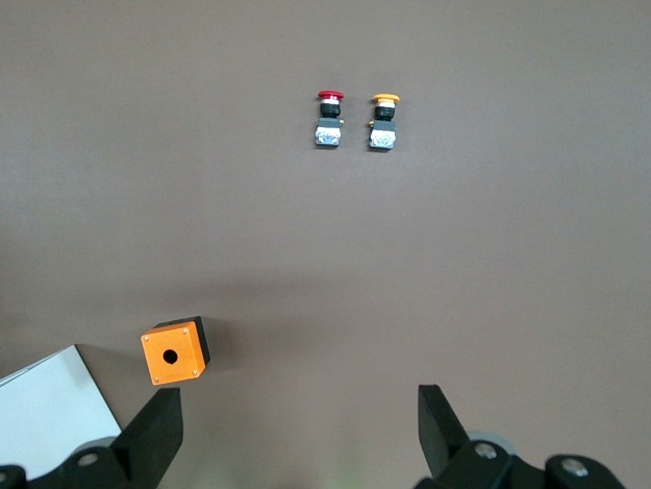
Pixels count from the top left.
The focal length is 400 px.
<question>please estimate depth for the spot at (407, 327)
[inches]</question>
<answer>25.7 inches</answer>
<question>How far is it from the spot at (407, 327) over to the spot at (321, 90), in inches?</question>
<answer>15.6 inches</answer>
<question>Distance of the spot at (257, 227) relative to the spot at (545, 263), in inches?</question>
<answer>18.2 inches</answer>
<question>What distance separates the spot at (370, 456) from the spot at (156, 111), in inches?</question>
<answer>25.8 inches</answer>
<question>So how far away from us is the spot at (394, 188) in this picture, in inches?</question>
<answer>24.7 inches</answer>
